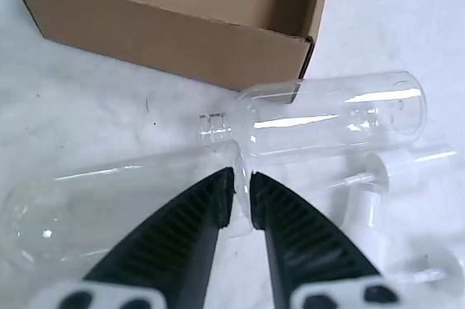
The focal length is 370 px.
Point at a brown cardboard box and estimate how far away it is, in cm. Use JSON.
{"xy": [244, 18], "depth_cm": 24.4}
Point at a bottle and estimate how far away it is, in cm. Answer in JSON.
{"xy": [300, 118], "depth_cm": 20.9}
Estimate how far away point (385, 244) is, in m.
0.175
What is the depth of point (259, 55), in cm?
18.1
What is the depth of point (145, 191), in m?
0.176
